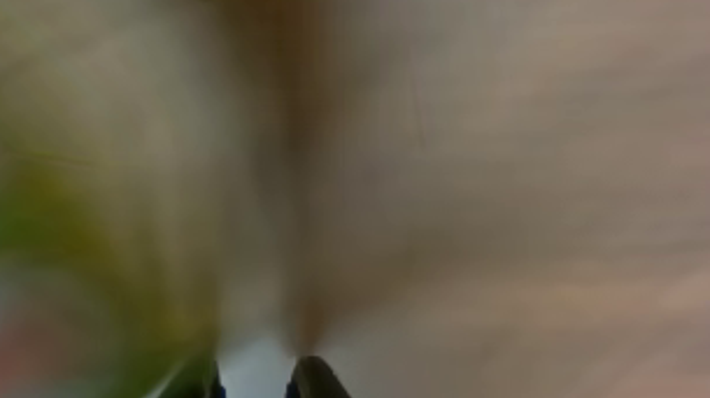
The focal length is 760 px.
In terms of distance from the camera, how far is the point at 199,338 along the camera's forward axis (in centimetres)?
11.2

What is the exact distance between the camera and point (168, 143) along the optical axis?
0.100m

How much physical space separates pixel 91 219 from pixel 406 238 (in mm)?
44

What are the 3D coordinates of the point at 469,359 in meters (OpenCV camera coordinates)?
(0.016, 0.023, 0.118)

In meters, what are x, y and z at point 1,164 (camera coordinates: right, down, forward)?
(-0.049, -0.005, 0.099)

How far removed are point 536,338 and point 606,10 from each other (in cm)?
4.9

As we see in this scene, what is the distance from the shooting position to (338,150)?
0.099m

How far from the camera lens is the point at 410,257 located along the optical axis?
10.8 cm

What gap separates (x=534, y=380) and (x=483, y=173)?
0.037 m

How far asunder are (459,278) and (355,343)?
0.018 metres

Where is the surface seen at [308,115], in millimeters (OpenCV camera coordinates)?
(-6, -11, 97)

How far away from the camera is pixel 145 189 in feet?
0.336

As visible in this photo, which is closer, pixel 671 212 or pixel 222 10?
pixel 222 10

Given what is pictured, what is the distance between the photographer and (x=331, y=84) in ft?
0.310

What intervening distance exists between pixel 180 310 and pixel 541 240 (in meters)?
0.052

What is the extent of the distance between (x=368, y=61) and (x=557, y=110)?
27 millimetres

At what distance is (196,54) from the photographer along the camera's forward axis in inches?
3.72

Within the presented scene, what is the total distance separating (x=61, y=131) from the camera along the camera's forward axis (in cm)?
9.8

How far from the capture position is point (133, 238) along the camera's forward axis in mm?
105

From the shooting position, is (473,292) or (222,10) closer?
(222,10)
